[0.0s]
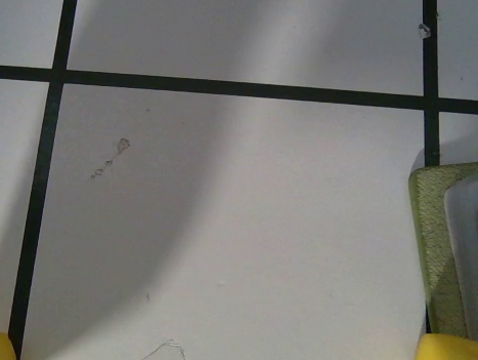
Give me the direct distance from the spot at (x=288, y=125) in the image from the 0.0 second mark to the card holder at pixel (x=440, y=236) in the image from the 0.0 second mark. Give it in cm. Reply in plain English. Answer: The actual distance between the spot at (x=288, y=125) in the image from the 0.0 second mark and the card holder at pixel (x=440, y=236) in the image from the 0.0 second mark is close to 4.6 centimetres.
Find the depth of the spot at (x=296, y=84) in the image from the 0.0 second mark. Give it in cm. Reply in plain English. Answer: Along the camera's viewing axis, the spot at (x=296, y=84) in the image from the 0.0 second mark is 11.1 centimetres out.
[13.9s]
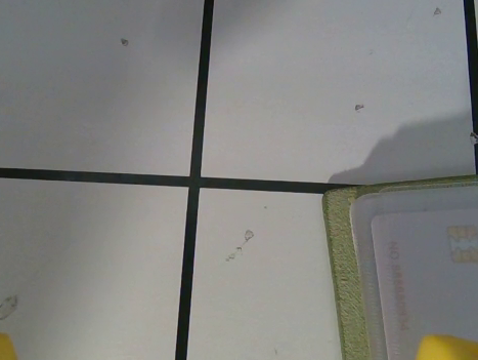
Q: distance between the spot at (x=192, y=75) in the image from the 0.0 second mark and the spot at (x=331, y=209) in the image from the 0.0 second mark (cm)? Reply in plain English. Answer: The estimated distance from the spot at (x=331, y=209) in the image from the 0.0 second mark to the spot at (x=192, y=75) in the image from the 0.0 second mark is 5.1 centimetres.
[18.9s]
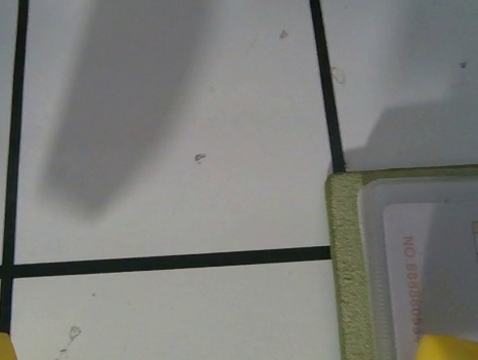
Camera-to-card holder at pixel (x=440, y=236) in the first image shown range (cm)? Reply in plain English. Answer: Relative to the camera, the card holder at pixel (x=440, y=236) in the first image shown sits at a depth of 10.2 centimetres.
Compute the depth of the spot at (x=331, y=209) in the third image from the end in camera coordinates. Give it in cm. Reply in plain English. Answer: Relative to the camera, the spot at (x=331, y=209) in the third image from the end sits at a depth of 10.3 centimetres.
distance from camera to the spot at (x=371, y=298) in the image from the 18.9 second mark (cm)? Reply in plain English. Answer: In camera coordinates, the spot at (x=371, y=298) in the image from the 18.9 second mark has a depth of 11.0 centimetres.
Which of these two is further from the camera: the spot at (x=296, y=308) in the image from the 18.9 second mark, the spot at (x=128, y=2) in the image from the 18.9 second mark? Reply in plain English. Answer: For the spot at (x=296, y=308) in the image from the 18.9 second mark versus the spot at (x=128, y=2) in the image from the 18.9 second mark, the deeper object is the spot at (x=128, y=2) in the image from the 18.9 second mark.
